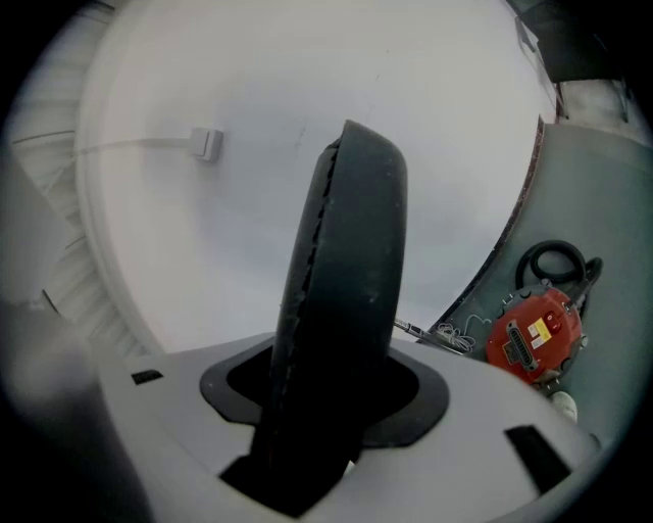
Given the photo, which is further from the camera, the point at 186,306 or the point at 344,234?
the point at 186,306

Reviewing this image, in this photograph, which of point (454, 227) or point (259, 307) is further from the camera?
point (259, 307)

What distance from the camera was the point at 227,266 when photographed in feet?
1.795

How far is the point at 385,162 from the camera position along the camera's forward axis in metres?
0.075

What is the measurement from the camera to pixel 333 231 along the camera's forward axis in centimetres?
6.7

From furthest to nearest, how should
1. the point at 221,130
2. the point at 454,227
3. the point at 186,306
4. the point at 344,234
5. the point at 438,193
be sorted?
the point at 186,306, the point at 454,227, the point at 438,193, the point at 221,130, the point at 344,234

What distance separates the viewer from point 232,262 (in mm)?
539

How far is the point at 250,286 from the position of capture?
60.2 centimetres

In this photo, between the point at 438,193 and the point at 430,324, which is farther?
the point at 430,324

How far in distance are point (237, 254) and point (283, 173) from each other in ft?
1.094

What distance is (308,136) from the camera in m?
0.353

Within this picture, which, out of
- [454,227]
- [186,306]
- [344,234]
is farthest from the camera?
[186,306]

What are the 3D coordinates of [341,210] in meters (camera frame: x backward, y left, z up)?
(-0.069, -0.007, 0.022)

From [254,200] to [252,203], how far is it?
1.2 cm

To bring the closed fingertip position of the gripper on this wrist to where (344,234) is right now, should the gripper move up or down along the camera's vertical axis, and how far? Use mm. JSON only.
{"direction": "up", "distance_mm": 64}

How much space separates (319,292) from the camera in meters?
0.064

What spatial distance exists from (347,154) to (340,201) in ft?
0.098

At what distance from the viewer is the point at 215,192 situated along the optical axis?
1.340ft

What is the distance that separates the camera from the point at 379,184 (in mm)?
73

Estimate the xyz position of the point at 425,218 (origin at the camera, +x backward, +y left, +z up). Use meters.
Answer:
(-0.484, -0.354, 0.147)

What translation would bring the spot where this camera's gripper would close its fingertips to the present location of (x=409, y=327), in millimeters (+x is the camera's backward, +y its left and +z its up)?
(-420, -328, -210)

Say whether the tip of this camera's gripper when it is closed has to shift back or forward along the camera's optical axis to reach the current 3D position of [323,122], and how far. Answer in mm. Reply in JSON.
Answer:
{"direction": "forward", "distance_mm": 227}

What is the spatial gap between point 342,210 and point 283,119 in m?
0.454

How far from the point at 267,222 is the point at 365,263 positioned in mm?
471

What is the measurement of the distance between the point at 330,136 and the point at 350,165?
1.321 ft

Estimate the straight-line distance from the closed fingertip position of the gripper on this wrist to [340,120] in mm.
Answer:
487

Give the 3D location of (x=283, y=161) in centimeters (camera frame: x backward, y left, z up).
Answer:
(-38.4, 12.2, 27.4)
